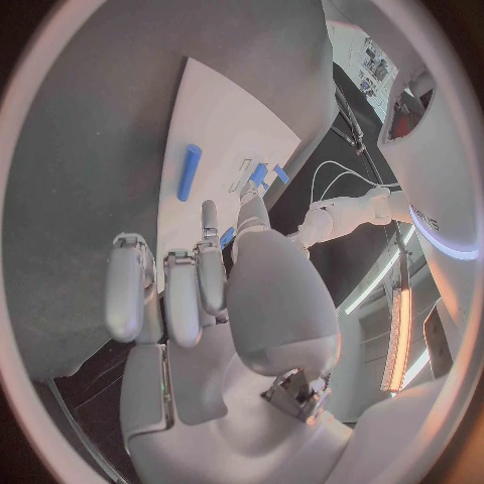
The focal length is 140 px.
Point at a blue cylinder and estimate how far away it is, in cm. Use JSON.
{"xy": [194, 153], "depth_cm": 10.5}
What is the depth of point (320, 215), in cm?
39.1
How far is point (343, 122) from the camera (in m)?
0.504
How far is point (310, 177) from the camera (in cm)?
68.4
